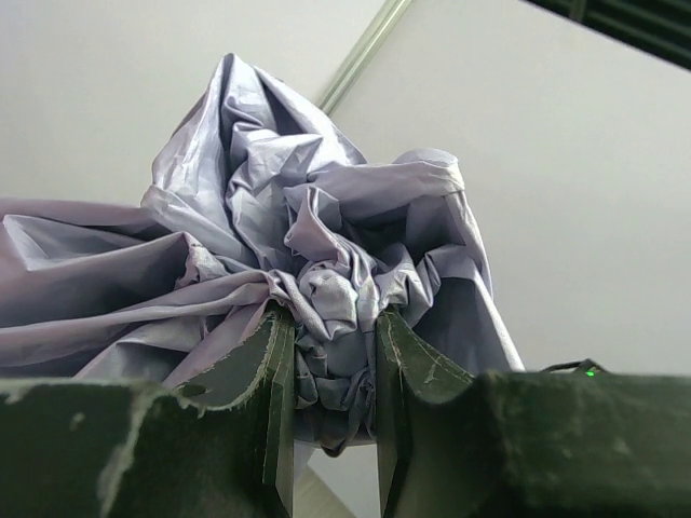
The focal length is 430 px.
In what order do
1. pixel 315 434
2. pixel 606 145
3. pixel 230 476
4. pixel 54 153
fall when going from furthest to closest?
pixel 606 145 > pixel 54 153 > pixel 315 434 > pixel 230 476

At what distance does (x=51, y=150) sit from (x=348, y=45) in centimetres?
57.5

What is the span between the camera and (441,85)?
0.83 metres

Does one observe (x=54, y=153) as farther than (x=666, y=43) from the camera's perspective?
No

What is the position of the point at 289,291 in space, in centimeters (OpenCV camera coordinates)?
(-1.8, 1.0, 13.2)

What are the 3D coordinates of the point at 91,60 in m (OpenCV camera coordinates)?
(-0.316, -0.248, 0.519)

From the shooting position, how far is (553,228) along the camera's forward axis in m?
0.72

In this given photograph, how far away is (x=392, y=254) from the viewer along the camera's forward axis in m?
0.16

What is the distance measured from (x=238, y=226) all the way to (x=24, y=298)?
7.8 centimetres

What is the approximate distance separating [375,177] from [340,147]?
0.02m

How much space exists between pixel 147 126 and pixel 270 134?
21.85 inches

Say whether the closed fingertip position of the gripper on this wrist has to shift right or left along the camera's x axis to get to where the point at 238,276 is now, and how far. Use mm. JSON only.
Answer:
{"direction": "left", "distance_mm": 33}

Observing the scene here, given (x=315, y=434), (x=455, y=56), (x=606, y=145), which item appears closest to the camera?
(x=315, y=434)

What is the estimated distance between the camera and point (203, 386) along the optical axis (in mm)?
78

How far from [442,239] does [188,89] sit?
611 mm

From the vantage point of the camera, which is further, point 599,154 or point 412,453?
point 599,154

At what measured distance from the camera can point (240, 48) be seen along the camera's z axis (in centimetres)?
67.1

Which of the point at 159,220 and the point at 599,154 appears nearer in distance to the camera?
the point at 159,220

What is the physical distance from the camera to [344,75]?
870 mm

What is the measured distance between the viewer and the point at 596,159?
0.71 meters

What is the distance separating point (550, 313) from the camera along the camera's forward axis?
705 millimetres

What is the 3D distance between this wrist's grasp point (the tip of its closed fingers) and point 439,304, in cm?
4.1

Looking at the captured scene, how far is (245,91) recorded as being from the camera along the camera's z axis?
171mm

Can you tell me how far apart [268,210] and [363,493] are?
75.1 cm

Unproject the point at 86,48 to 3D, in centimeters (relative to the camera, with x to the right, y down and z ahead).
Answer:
(-31.4, -25.8, 50.7)

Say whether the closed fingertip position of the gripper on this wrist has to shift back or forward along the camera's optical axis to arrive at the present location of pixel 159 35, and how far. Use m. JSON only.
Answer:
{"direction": "forward", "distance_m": 0.413}

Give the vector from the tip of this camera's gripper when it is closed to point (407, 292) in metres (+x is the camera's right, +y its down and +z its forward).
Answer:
(0.024, -0.007, -0.002)
